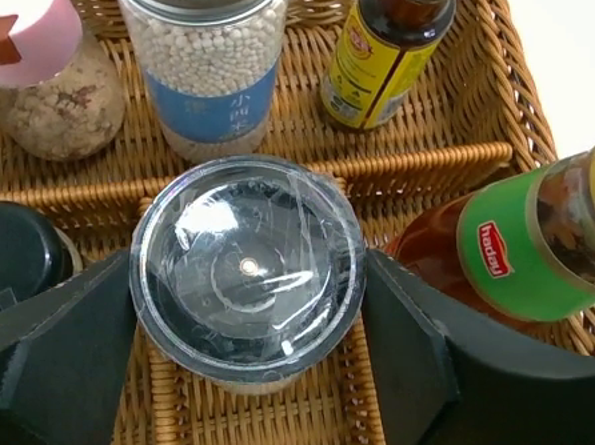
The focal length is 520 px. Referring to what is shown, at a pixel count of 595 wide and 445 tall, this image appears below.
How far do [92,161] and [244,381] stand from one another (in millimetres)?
193

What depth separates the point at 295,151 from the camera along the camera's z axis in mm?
288

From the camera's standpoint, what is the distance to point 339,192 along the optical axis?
0.143 meters

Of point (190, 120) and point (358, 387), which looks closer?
point (190, 120)

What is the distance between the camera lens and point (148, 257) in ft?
0.433

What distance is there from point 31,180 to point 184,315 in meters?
0.187

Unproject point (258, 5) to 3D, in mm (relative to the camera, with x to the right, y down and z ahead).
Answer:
(-12, -64, 150)

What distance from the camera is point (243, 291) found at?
0.434ft

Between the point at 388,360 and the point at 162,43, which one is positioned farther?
the point at 162,43

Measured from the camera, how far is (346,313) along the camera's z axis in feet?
0.438

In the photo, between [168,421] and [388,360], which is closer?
[388,360]

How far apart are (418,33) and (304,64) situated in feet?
0.389

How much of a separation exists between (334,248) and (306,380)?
0.143 meters

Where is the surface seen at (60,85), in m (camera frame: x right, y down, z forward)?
(-0.099, -0.057, 0.210)

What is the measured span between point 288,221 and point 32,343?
7.4 cm

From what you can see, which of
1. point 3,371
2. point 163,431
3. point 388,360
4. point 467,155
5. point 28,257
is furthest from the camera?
point 467,155

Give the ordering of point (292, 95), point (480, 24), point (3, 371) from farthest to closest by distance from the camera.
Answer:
point (292, 95) → point (480, 24) → point (3, 371)

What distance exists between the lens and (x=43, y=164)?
0.270m

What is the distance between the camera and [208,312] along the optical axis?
0.130 meters

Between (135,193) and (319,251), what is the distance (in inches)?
4.41

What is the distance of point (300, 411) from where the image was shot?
0.256 m

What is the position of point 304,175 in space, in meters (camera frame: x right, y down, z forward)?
(0.002, -0.013, 0.144)

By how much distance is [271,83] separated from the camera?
21.7 cm
